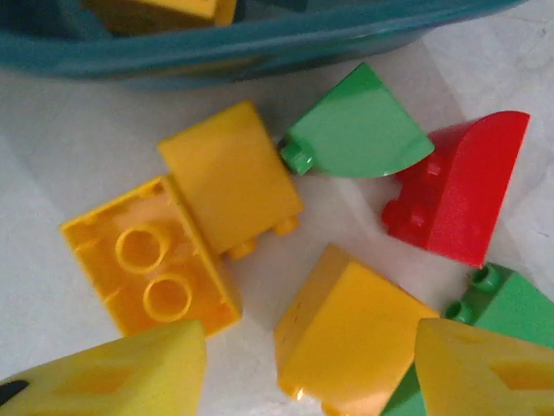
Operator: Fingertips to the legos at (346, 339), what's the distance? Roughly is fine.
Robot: approx. 2 centimetres
